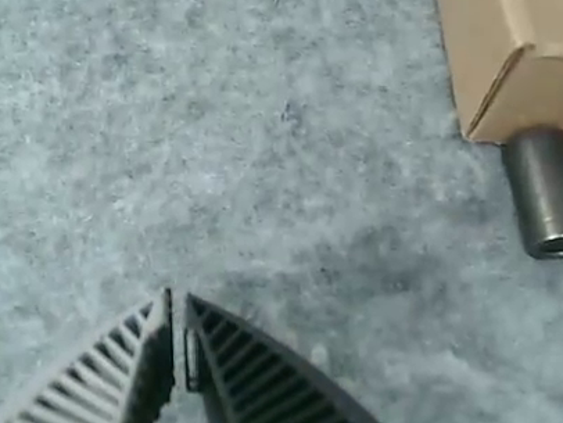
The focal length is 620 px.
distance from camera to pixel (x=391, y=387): 0.158 metres
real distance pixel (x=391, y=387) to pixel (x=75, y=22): 0.148 metres
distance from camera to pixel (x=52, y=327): 0.157 metres
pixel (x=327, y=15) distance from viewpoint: 0.209 metres
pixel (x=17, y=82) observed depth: 0.189 metres
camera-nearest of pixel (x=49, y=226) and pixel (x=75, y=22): pixel (x=49, y=226)
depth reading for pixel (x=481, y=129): 0.187 metres
